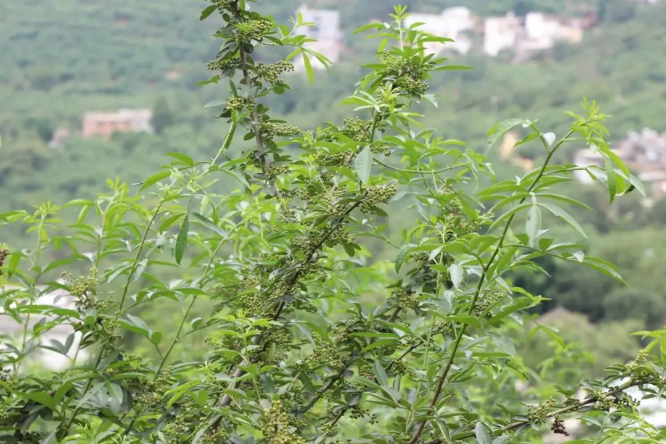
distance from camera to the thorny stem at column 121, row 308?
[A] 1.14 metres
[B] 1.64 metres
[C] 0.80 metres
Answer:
[B] 1.64 metres
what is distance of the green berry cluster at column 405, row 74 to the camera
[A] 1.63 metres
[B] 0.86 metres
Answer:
[A] 1.63 metres
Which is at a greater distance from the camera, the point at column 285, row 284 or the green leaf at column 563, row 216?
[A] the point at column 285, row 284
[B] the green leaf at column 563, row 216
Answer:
[A] the point at column 285, row 284
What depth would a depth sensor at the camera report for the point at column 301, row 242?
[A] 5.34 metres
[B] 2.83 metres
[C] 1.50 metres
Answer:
[C] 1.50 metres
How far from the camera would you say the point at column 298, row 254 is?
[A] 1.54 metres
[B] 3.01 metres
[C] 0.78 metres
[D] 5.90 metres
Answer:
[A] 1.54 metres
